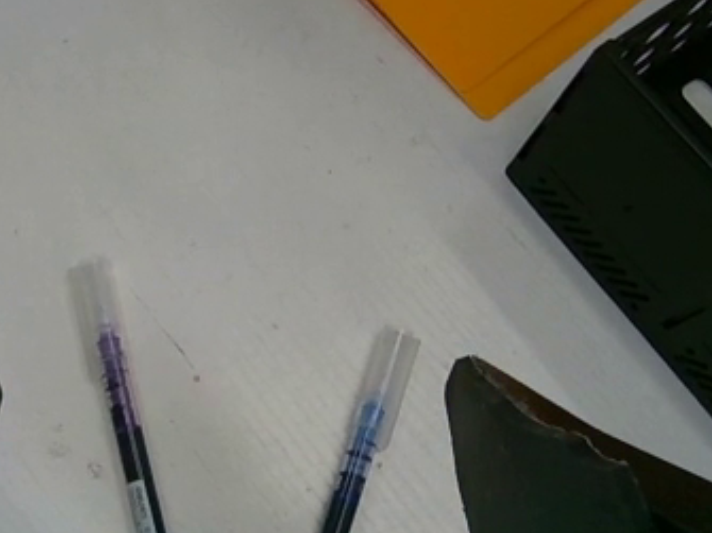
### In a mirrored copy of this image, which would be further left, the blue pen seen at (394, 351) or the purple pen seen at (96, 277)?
The blue pen

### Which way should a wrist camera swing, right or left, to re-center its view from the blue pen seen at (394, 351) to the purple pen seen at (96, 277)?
Left

